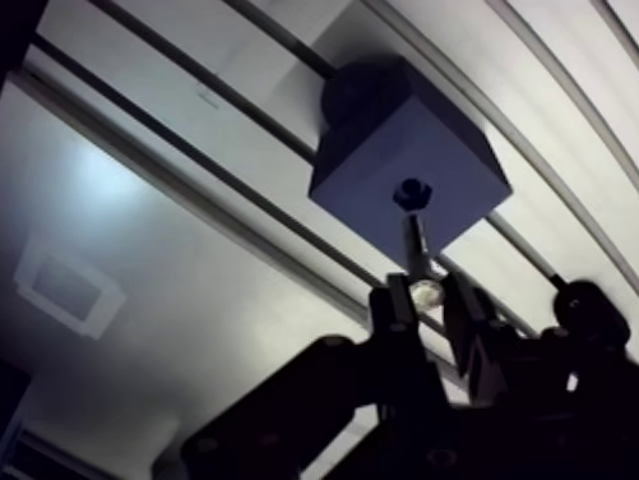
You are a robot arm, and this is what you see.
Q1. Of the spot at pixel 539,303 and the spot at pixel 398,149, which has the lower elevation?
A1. The spot at pixel 539,303

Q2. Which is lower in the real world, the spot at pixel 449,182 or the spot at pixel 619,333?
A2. The spot at pixel 619,333

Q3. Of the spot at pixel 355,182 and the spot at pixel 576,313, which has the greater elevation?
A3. The spot at pixel 355,182

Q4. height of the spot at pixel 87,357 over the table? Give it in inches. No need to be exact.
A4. Around 0 inches

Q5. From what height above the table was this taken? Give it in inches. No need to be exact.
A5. Around 11 inches

